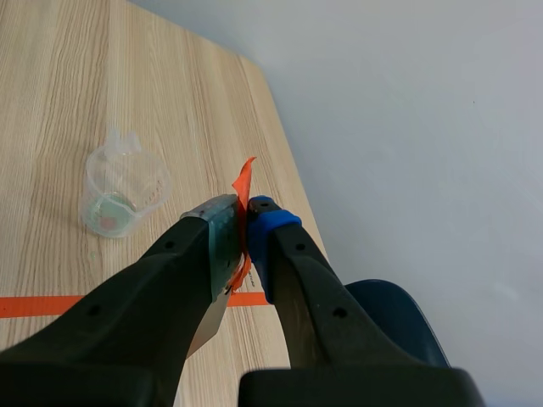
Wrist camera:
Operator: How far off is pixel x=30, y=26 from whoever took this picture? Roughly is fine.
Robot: 513 millimeters
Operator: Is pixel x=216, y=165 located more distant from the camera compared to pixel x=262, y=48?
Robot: no
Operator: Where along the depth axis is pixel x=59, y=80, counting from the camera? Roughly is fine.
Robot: 491 millimeters
